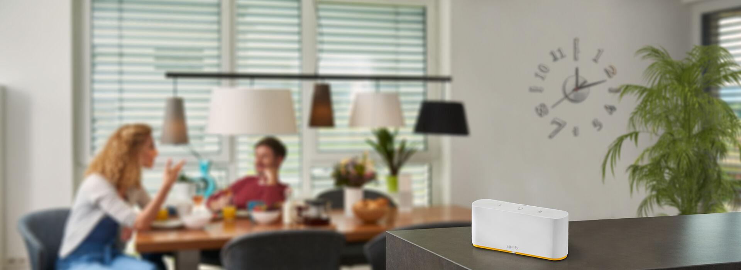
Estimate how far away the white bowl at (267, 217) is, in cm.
260.0
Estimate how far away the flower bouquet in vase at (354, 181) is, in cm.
276.6
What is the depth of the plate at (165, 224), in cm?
255.3
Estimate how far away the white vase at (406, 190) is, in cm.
293.6
